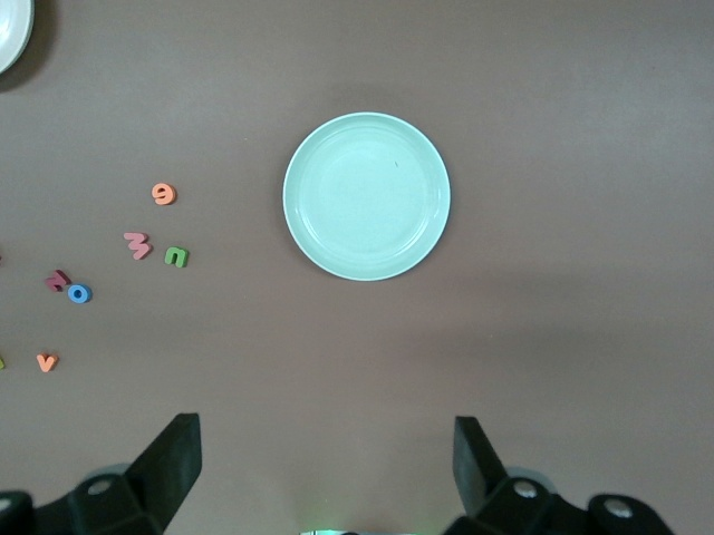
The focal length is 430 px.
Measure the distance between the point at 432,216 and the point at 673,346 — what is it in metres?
0.379

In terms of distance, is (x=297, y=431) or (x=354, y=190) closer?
(x=354, y=190)

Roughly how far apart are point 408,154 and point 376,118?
0.189ft

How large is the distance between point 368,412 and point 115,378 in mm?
354

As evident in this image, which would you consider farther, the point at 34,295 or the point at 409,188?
the point at 34,295

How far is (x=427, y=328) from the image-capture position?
1.884 ft

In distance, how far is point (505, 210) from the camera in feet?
1.772

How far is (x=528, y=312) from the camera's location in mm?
569

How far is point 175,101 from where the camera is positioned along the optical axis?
1.679 ft

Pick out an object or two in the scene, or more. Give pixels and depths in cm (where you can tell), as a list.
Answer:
- beige plate (10, 33)
- green plate (366, 195): 53.3 cm

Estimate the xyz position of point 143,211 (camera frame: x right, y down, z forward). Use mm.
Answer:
(-273, -73, 541)

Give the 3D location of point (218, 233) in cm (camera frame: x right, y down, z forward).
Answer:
(-18.0, -4.5, 54.7)

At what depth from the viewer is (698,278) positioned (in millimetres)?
558

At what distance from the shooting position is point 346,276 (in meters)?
0.538

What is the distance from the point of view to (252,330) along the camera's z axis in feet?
1.891

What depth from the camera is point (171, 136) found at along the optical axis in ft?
1.708

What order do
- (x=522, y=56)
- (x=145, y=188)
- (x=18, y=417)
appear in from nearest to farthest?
1. (x=522, y=56)
2. (x=145, y=188)
3. (x=18, y=417)

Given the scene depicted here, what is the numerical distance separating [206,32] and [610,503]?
566 mm
